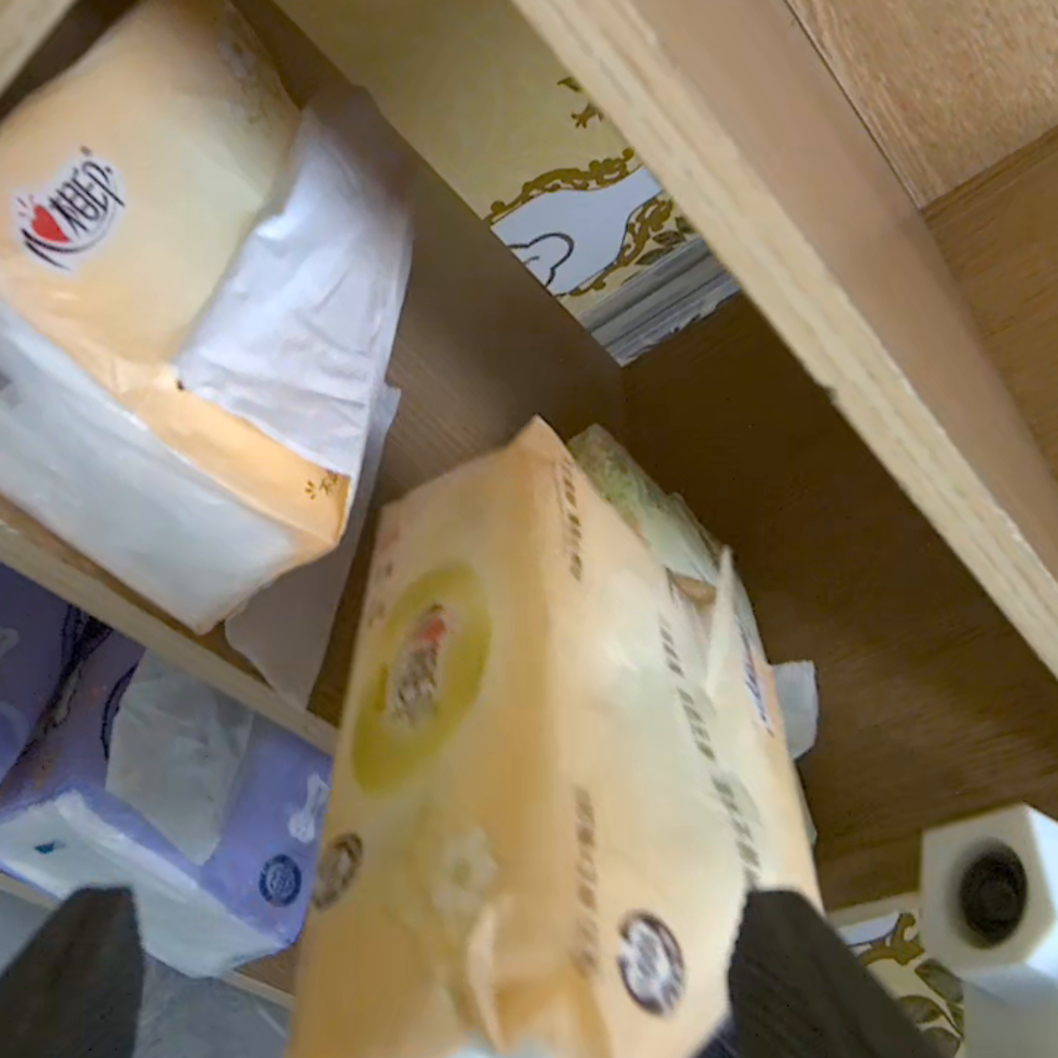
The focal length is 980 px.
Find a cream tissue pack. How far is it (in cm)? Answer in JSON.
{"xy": [125, 321], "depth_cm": 18.1}
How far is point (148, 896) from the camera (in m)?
0.306
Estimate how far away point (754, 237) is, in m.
0.143
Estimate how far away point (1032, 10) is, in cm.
36.9
